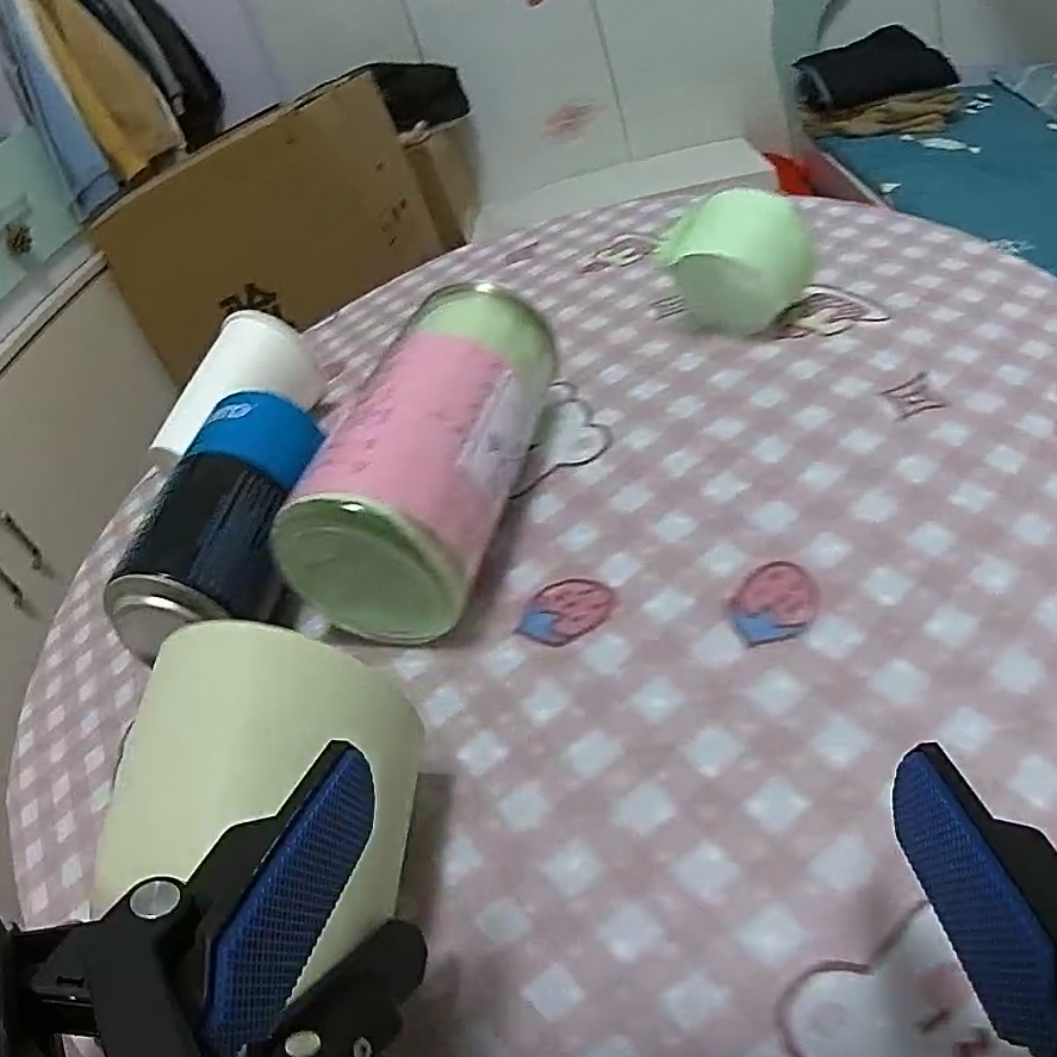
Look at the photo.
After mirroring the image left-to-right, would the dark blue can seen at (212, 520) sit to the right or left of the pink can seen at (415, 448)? Right
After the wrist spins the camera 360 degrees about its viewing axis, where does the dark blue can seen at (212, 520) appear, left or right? Left
